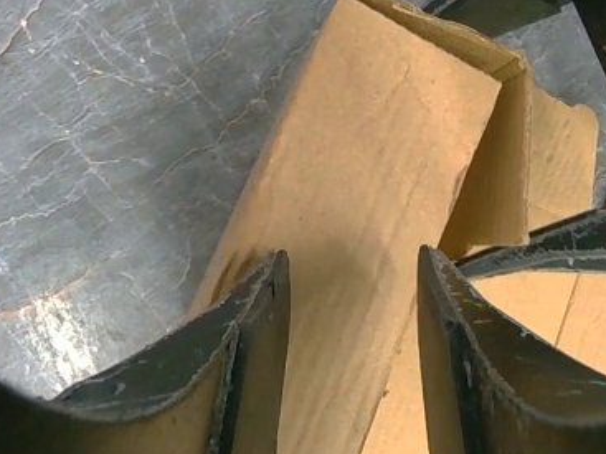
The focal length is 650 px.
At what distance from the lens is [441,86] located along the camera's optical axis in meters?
0.162

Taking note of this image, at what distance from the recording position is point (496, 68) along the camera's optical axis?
0.168 metres

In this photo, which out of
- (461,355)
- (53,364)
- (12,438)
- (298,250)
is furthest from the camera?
(53,364)

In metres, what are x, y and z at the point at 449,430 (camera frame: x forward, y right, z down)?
(0.095, 0.022, 0.030)

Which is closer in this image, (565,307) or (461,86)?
(461,86)

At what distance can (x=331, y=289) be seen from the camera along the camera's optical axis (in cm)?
15.6

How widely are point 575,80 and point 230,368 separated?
234 mm

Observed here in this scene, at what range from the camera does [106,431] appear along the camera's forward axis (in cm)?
4.7

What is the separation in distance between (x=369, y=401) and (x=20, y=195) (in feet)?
0.466

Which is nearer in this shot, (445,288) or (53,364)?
(445,288)

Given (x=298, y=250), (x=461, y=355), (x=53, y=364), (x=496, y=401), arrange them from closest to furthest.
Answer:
(x=496, y=401), (x=461, y=355), (x=298, y=250), (x=53, y=364)

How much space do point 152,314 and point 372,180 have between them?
11.0cm

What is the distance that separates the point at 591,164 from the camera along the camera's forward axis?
0.860ft

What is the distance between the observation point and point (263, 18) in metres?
0.245

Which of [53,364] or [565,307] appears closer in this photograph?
[53,364]

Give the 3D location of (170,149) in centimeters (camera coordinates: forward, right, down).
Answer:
(23.7, -4.7, -2.8)

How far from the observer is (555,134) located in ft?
0.849

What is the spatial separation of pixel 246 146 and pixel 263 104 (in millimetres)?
17

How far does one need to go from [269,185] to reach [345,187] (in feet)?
0.061

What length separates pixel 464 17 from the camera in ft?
0.641

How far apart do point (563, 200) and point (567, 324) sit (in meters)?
0.050

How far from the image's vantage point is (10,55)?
228 mm

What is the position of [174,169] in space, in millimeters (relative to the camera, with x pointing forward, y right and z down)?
(237, -46, -21)
